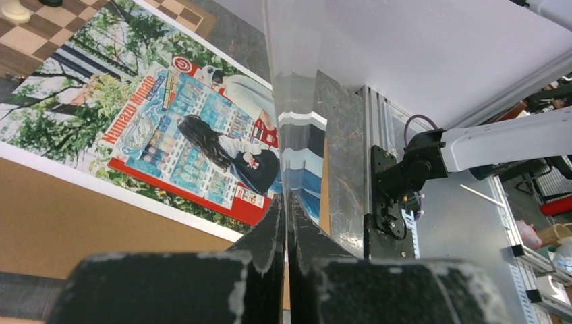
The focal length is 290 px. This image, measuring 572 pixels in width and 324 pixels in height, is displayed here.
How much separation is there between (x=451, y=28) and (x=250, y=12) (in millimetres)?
437

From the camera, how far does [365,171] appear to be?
1.929ft

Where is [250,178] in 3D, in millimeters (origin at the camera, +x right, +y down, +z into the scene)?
(-57, 22, 415)

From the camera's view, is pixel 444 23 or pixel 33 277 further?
pixel 444 23

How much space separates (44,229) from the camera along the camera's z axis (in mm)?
256

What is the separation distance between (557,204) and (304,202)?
3.707 m

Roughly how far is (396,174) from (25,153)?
0.516 meters

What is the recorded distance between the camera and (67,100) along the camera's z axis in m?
0.312

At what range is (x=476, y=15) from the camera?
1.965ft

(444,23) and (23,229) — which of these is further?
(444,23)

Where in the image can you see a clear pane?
(297, 81)

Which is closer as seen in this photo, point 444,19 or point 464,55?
point 444,19

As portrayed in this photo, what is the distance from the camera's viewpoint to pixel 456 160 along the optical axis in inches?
18.12

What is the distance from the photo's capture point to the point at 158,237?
309 millimetres

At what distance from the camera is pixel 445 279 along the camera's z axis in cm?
3.2

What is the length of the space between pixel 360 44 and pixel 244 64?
0.299m

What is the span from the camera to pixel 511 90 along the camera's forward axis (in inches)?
26.26

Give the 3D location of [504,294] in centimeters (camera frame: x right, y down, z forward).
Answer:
(47.0, 28.9, 63.7)
